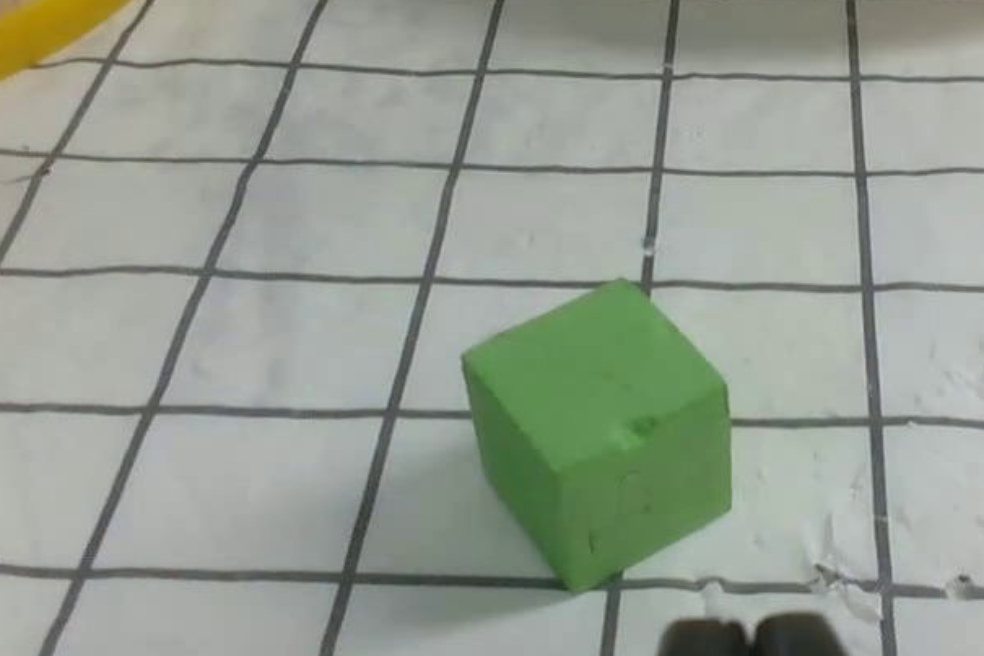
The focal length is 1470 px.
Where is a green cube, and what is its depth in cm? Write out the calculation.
Location: (600, 428)
Edge pixels: (539, 315), (671, 544)
Apparent span = sqrt((671 - 539)**2 + (544 - 315)**2) = 264 px
True span ~ 4.8 cm
Distance = focal length * true span / apparent span = 1470 * 4.8 / 264 = 26.7 cm
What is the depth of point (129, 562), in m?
0.273
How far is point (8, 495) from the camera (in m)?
0.285
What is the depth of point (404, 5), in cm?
41.1
